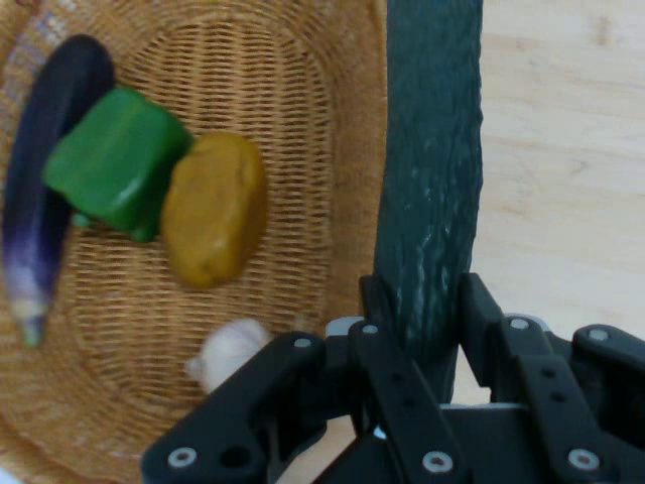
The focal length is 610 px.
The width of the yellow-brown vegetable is 2 inches.
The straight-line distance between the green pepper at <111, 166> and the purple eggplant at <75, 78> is 3 inches.
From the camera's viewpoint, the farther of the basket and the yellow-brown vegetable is the basket.
